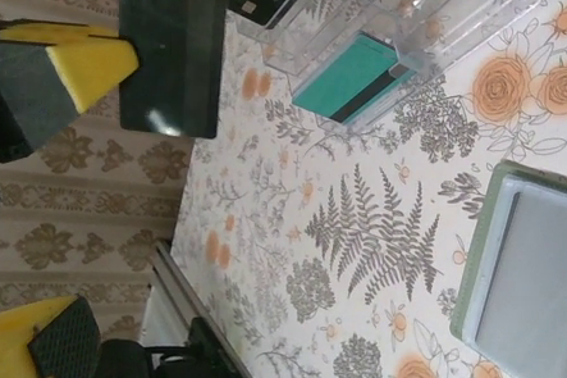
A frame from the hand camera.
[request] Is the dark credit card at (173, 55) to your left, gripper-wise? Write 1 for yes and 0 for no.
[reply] 1
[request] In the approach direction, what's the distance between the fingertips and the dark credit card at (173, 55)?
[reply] About 180 mm
